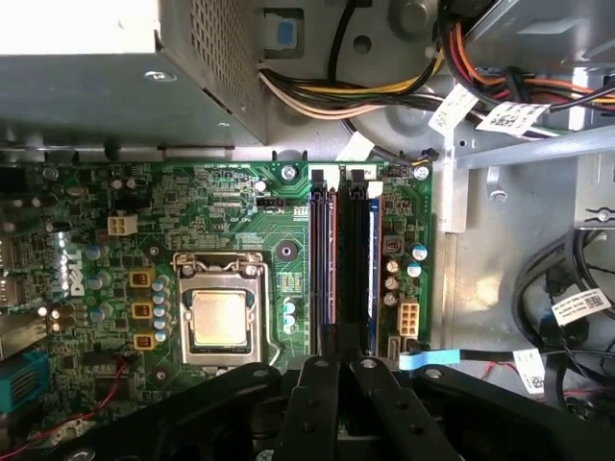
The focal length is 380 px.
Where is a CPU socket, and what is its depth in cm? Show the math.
Pixel: (223, 285)
Edges: (221, 253), (221, 366)
Size in the image = 366 - 253 = 113 px
Actual size ≈ 6.6 cm
Distance from the camera = focal length * actual size / size in the image = 380 * 6.6 / 113 = 22.2 cm
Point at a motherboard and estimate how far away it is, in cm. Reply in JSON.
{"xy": [180, 273], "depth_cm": 21.3}
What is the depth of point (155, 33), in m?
0.064
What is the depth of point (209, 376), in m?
0.224
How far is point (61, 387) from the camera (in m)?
0.226
